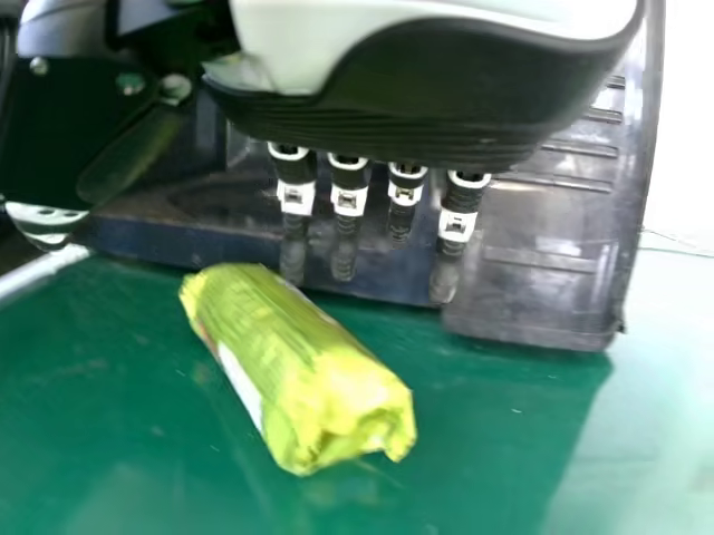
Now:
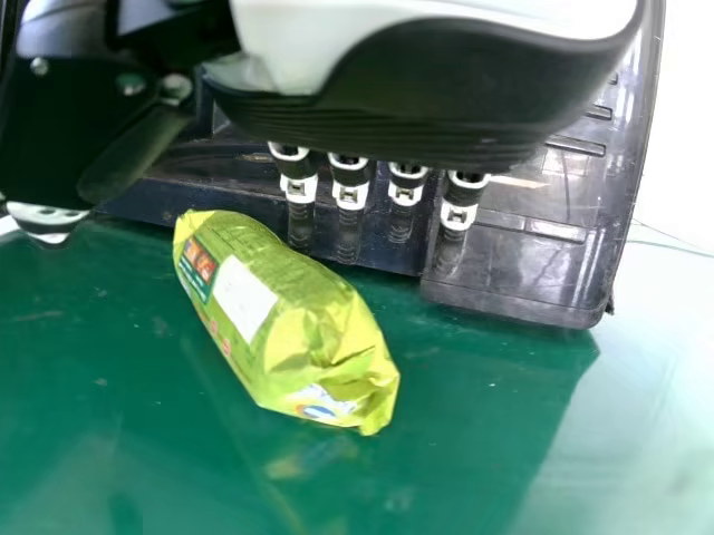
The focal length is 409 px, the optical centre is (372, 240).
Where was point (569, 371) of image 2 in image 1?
[586, 392]
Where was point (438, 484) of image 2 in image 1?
[472, 505]
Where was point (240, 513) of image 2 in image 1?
out of view
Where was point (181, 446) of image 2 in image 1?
[238, 485]
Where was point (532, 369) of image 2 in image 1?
[552, 392]
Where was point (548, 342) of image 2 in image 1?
[565, 365]
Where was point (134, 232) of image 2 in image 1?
[163, 275]
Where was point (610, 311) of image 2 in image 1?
[624, 330]
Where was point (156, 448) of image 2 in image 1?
[215, 488]
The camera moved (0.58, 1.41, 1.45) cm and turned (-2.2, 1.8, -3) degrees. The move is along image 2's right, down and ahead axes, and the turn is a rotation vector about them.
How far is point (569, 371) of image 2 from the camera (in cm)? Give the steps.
Match in image 1: (586, 392)
Lens distortion: too large to triangulate
Depth ≈ 18.2 cm
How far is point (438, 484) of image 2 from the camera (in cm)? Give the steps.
Match in image 1: (472, 505)
Lens distortion: too large to triangulate
Depth ≈ 11.8 cm
